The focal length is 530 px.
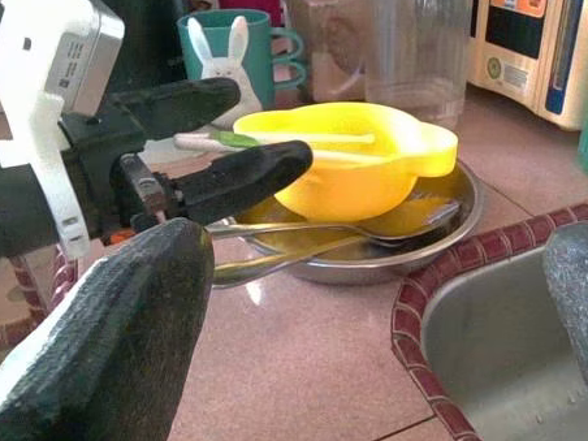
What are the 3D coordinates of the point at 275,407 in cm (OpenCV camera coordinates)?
(-0.8, 8.2, 23.0)

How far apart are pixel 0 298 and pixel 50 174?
0.342 metres

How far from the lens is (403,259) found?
0.850ft

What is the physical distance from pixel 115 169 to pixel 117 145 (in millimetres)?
10

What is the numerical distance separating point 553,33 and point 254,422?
13.78 inches

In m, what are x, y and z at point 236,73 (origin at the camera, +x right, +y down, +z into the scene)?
(-0.049, -0.127, 0.450)

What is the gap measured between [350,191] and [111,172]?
12.9 cm

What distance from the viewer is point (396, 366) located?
0.242 metres

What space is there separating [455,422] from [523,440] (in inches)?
7.70

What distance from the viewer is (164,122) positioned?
275mm

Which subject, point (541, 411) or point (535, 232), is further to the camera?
point (541, 411)

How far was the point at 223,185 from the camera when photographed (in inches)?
9.09

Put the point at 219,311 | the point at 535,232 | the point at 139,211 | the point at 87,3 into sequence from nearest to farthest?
the point at 87,3
the point at 139,211
the point at 219,311
the point at 535,232

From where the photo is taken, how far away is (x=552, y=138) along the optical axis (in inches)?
16.63

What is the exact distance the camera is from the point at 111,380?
0.063m

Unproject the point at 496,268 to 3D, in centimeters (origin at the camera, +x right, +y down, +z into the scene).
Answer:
(12.7, 3.0, 31.5)

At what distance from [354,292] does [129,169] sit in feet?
0.447

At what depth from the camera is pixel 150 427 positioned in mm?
74

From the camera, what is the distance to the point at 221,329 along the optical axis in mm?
274

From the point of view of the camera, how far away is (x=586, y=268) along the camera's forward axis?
0.081 m

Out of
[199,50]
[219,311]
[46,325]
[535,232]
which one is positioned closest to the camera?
[46,325]

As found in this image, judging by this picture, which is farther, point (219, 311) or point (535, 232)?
point (535, 232)

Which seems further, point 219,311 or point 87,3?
point 219,311
